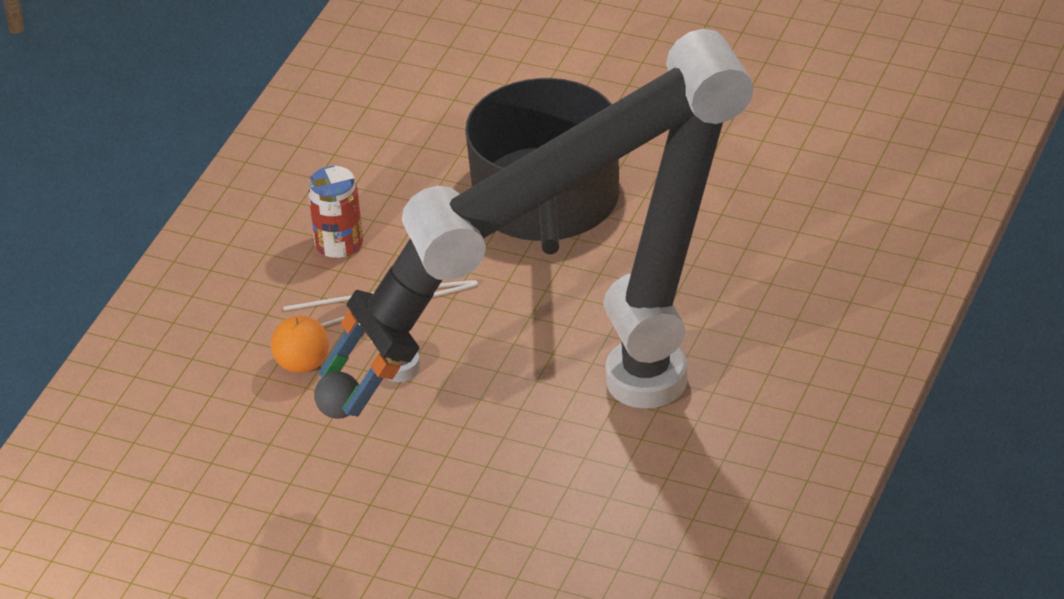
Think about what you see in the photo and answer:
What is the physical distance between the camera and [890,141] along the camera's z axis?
467.0 cm

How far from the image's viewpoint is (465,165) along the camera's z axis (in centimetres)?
467.7

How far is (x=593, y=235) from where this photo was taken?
14.956ft

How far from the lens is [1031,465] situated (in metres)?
5.338

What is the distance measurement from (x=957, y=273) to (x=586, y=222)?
485 millimetres

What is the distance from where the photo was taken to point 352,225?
14.820 ft

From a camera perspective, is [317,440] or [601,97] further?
[601,97]

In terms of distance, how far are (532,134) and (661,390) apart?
537mm

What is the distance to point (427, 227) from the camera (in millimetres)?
4056

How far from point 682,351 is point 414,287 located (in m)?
0.414

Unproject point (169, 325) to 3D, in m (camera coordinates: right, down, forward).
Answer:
(-0.464, 0.033, 4.469)

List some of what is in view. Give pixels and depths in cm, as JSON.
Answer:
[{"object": "ball", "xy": [334, 393], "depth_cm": 415.4}]

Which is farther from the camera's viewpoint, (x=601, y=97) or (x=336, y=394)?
(x=601, y=97)

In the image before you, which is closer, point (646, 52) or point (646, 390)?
point (646, 390)

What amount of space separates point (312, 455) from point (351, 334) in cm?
19.1

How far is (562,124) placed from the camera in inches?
183.72

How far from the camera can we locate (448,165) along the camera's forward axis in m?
4.679

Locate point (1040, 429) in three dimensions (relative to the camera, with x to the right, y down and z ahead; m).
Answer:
(0.785, 0.201, 5.395)
